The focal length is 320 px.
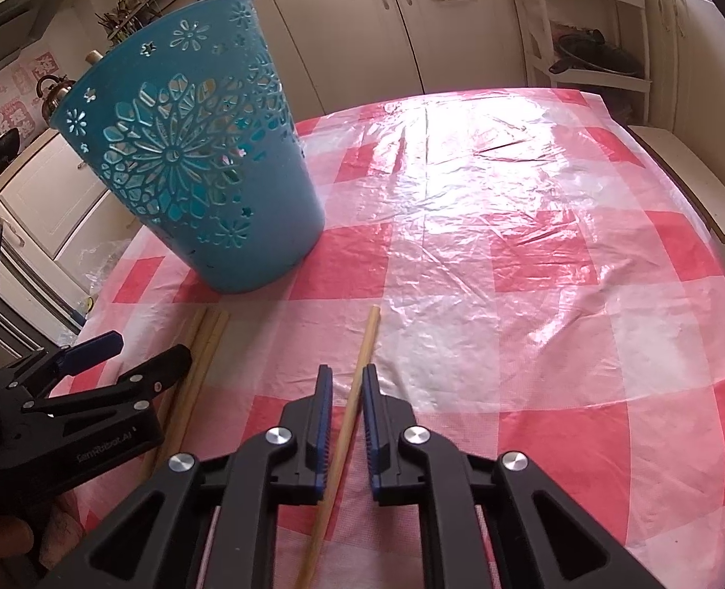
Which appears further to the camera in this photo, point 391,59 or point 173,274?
point 391,59

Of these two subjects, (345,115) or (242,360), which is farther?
(345,115)

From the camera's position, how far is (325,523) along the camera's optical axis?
96mm

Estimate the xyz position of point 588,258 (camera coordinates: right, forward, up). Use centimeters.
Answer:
(11.6, 13.0, 1.8)

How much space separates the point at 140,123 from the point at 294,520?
0.576 feet

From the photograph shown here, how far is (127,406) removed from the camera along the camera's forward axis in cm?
9.6

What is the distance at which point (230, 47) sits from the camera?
0.097m

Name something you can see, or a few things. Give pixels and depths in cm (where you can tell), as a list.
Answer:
- table [528,274]: 13.8 cm
- teal openwork basket [190,161]: 11.7 cm
- single chopstick [357,381]

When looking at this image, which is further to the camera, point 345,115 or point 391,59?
point 391,59

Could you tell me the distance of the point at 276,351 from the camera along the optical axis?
0.511ft

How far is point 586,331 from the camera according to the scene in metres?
0.110

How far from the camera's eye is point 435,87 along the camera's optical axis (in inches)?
34.92

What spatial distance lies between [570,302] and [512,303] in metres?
0.029

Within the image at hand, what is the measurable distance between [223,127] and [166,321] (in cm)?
15.1

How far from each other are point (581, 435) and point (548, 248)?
9.5 centimetres

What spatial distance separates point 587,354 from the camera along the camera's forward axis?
0.104 meters

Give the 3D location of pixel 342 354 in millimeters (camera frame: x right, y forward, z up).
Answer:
(-9, 144, -28)

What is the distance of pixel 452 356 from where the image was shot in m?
0.127
